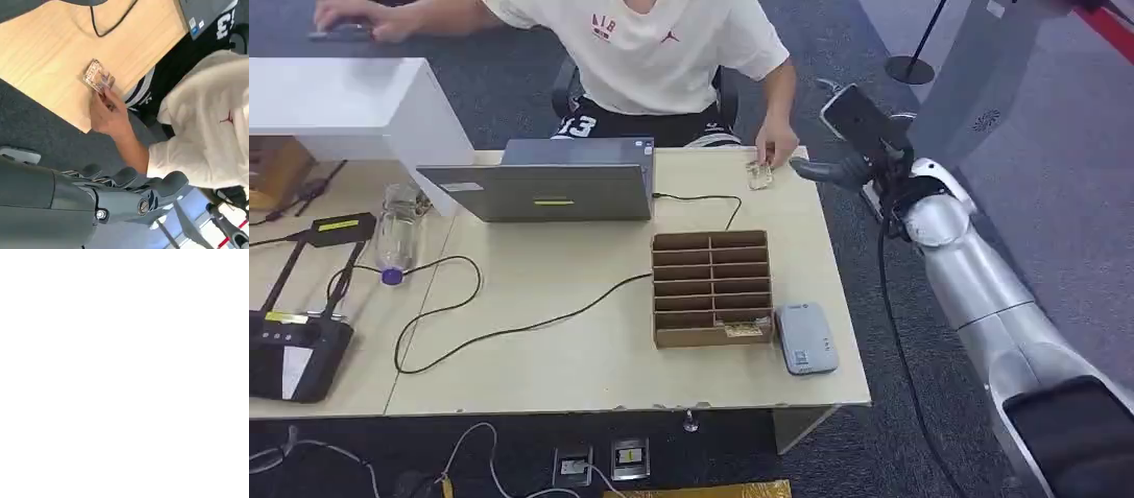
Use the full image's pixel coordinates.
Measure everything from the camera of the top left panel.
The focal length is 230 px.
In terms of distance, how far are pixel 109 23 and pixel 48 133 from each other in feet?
3.43

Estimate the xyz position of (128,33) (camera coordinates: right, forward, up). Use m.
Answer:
(0.009, 0.488, 0.198)

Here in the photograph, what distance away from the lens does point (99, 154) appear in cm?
177.1

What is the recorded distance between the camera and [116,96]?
53.1cm

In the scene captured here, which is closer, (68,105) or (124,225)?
(68,105)

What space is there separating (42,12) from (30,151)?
113.5 cm

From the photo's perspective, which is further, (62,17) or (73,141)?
(73,141)

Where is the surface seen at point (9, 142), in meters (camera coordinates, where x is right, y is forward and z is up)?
(-0.651, 1.247, -0.098)

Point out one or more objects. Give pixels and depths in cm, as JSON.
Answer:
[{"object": "card", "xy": [97, 76], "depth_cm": 50.5}]

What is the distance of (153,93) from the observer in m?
0.84

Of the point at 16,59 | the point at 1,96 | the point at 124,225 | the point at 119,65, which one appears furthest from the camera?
the point at 124,225

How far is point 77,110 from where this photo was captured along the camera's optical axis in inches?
20.90

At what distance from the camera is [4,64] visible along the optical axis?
0.39 metres

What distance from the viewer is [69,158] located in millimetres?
1606

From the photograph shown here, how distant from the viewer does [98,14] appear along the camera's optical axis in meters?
0.43

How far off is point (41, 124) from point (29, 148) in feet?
0.58

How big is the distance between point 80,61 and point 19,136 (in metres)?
0.97

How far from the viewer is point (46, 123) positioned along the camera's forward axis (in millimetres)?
1311
